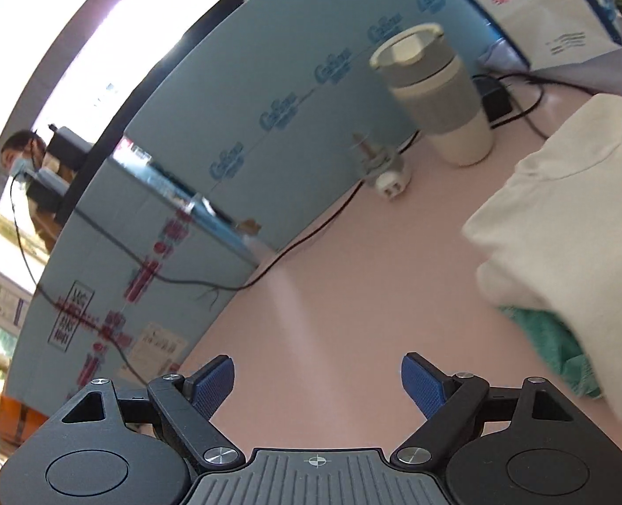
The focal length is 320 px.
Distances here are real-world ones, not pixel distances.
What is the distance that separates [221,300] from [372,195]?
10.88 inches

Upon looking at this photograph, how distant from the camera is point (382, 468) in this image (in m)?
0.050

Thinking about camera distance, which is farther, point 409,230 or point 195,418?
point 409,230

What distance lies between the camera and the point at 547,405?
6.9 centimetres

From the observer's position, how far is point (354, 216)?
42.4cm

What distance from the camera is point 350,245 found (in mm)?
397

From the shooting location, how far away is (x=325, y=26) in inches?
12.89

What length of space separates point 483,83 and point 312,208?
0.961 ft

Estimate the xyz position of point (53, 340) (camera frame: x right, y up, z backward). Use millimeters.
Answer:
(-412, -129, -391)

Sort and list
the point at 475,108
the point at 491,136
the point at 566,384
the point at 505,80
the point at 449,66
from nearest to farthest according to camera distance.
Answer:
the point at 566,384 < the point at 449,66 < the point at 475,108 < the point at 491,136 < the point at 505,80

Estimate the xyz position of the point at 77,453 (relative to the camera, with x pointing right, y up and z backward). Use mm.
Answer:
(-47, -39, -44)

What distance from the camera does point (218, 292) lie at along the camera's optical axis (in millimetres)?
492

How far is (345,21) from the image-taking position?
0.327m

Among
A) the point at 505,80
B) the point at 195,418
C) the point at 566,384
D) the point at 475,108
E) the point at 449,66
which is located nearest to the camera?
the point at 195,418

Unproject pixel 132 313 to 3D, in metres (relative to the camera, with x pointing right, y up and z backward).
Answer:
(-0.272, -0.088, -0.442)

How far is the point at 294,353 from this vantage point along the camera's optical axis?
35.5cm

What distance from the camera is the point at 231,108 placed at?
361 mm

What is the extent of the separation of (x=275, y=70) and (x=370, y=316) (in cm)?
29.9

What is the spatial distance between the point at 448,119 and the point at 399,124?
0.480 feet

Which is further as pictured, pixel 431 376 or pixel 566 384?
pixel 566 384

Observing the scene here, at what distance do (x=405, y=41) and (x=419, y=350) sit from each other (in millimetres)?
293

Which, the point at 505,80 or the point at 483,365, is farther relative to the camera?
the point at 505,80

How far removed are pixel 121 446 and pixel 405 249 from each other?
1.046 ft
